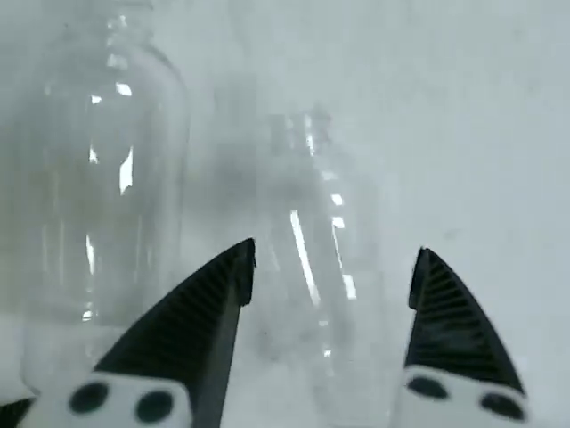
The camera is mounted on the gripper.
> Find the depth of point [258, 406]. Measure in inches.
approximately 7.3 inches
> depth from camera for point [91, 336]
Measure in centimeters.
approximately 15.2 centimeters
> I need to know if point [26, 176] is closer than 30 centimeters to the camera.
yes
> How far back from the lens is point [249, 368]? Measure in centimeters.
approximately 17.9 centimeters
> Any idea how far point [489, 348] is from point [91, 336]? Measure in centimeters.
approximately 13.6 centimeters
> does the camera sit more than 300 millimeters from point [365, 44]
no
